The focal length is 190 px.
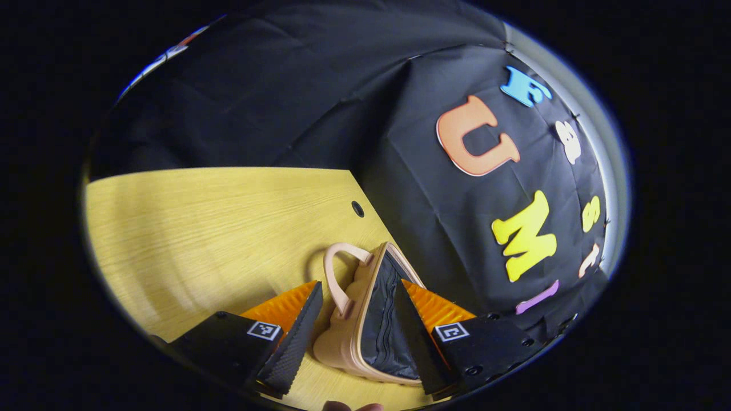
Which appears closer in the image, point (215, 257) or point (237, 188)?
point (215, 257)

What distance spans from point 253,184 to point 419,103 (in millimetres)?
553

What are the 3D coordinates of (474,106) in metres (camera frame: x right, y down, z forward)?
(0.384, -0.403, 0.451)

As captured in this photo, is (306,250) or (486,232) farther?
(486,232)

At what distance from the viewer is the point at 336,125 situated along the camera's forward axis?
548mm

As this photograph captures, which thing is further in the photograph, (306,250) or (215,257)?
(306,250)

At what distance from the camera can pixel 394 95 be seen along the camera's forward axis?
483 mm

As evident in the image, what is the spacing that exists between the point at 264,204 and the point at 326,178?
0.686 feet

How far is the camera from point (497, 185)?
1.594 feet

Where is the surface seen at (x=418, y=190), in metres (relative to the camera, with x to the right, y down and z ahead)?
(0.172, -0.063, 0.552)

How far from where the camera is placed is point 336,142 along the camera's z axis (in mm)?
585

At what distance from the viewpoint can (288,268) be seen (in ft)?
0.594

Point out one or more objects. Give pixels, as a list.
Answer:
- suitcase [334, 348]

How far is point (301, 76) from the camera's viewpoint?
344 millimetres

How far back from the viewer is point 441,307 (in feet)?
0.296

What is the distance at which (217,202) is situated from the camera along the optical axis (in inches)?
5.37

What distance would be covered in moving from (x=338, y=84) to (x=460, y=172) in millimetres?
494

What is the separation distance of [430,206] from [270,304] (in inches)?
21.35
